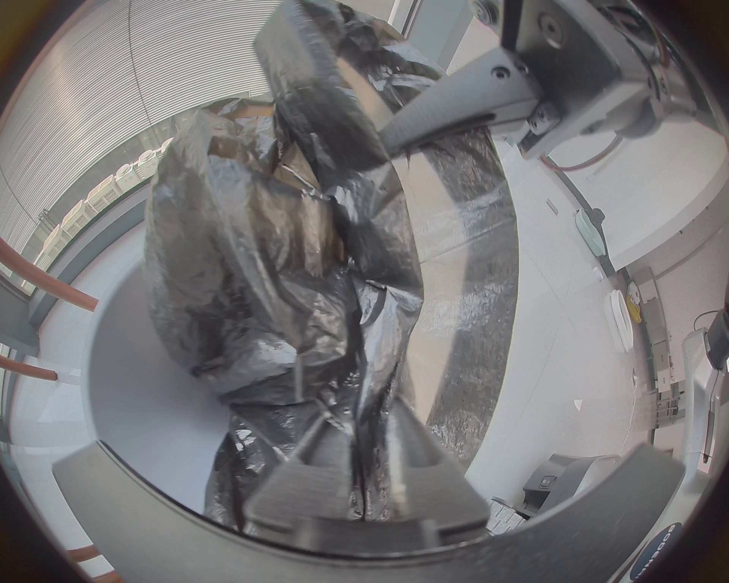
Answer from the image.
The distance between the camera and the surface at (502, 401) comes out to 36 cm.
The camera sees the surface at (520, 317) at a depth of 46 cm.
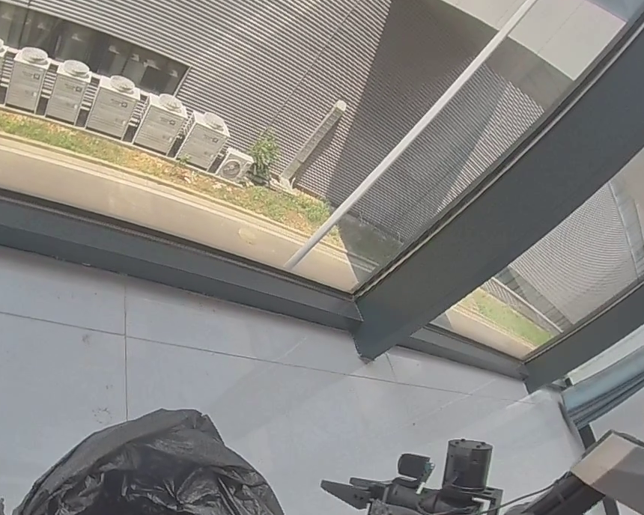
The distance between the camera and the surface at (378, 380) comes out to 104 cm.
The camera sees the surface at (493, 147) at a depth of 87 cm.
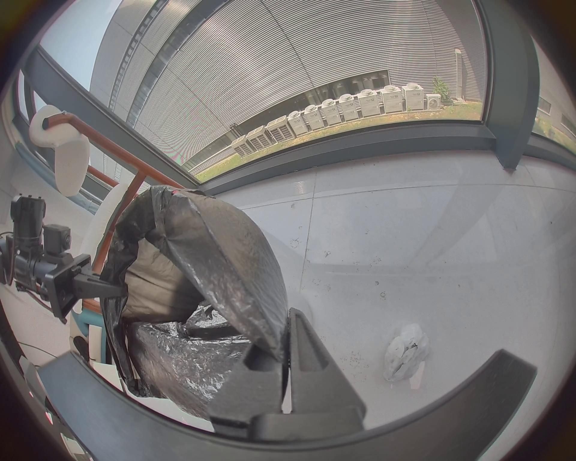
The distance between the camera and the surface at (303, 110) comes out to 42 cm.
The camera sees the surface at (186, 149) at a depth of 64 cm.
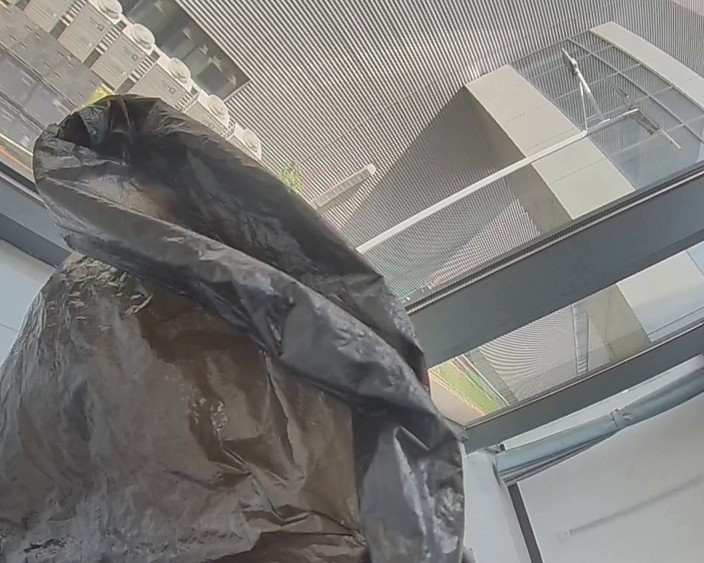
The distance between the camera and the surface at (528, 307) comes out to 84 cm.
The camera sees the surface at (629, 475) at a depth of 222 cm.
